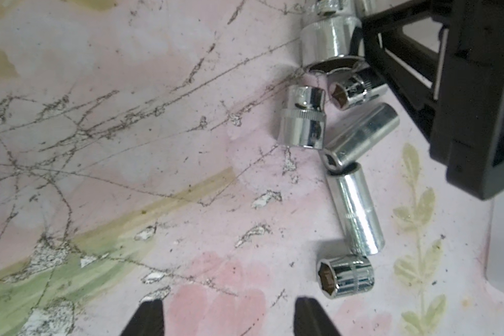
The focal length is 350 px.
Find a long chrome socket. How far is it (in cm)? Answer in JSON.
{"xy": [346, 184], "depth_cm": 18.7}
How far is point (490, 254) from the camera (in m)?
0.242
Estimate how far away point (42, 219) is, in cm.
15.5
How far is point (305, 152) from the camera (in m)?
0.198
